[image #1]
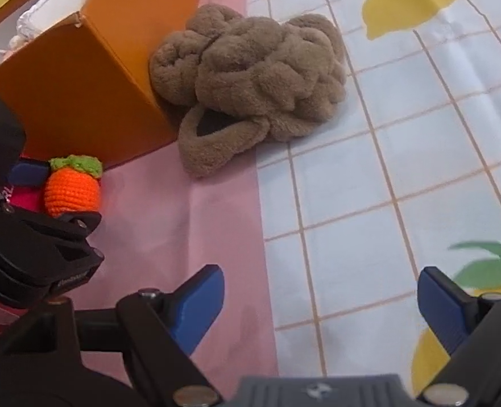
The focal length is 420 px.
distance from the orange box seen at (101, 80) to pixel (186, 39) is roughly 59 millimeters
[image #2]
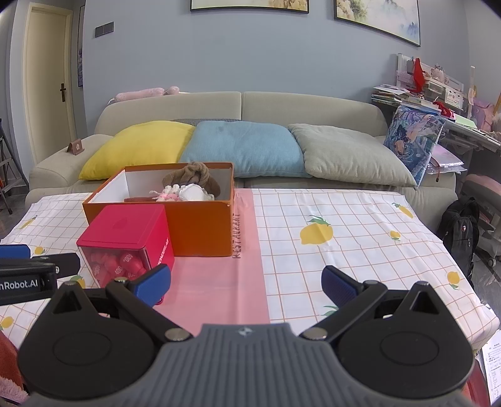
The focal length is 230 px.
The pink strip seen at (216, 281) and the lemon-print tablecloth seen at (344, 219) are 351 millimeters apart.
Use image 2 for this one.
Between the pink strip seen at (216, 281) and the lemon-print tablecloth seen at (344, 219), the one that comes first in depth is the pink strip.
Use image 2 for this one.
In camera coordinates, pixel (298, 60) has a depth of 1270 millimeters.
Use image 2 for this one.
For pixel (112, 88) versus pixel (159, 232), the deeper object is pixel (112, 88).
